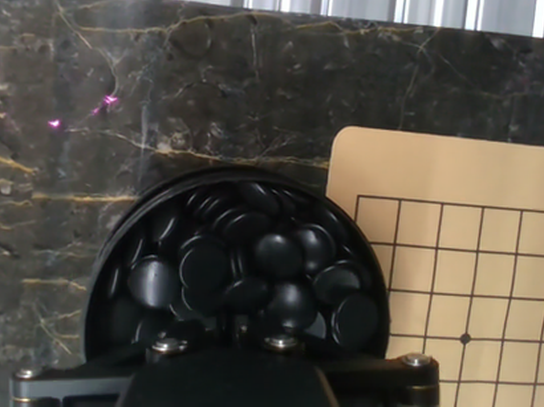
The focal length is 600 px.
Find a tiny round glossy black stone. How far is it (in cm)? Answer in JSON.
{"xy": [154, 280], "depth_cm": 25.1}
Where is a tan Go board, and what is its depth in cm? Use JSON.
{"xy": [507, 227], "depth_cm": 31.9}
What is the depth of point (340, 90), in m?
0.301
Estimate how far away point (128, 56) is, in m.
0.283
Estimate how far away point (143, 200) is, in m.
0.282
